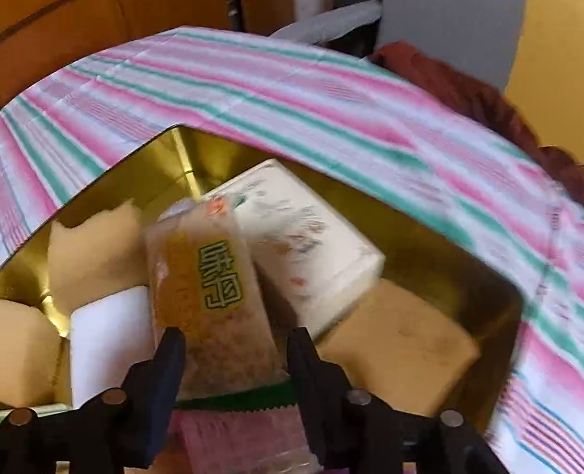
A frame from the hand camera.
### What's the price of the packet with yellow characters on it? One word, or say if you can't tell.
Unknown

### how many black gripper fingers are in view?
Two fingers

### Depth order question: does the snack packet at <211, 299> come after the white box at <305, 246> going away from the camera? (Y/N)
N

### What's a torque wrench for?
It tightens a bolt or nut to a set torque.

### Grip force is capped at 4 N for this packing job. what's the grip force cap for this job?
The grip force is capped at 4 N.

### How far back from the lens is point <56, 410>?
~0.114 metres

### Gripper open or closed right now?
It's open

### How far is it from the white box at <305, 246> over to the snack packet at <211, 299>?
~0.055 metres

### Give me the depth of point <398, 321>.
~0.156 metres

